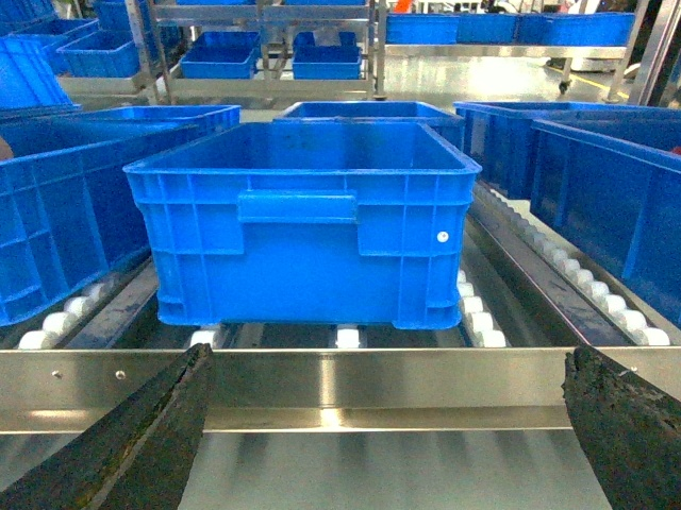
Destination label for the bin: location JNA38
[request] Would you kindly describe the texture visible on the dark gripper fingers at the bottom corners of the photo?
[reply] The gripper fingers have a fine, ridged texture of closely spaced lines.
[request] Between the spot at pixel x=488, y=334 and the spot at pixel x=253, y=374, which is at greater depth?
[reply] The spot at pixel x=488, y=334.
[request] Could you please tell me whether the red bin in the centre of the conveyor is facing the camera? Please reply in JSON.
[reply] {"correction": "The bin in the centre of the conveyor is blue, not red.", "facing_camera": "One of its sides faces the camera."}
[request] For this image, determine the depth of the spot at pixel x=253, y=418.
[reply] About 39.9 cm.
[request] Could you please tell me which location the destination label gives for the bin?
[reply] The destination label gives the location JNA38.
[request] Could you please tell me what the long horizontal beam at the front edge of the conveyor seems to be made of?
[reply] It seems to be made of shiny metal.
